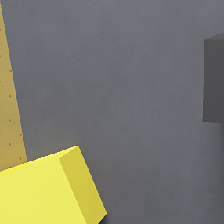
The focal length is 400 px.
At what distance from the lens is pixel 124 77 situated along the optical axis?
275 millimetres

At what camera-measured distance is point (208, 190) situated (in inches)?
10.65

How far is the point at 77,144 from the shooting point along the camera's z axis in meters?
0.302

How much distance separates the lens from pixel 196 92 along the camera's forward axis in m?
0.258

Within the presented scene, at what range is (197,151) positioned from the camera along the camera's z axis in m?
0.267

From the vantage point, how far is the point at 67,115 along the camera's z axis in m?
0.300
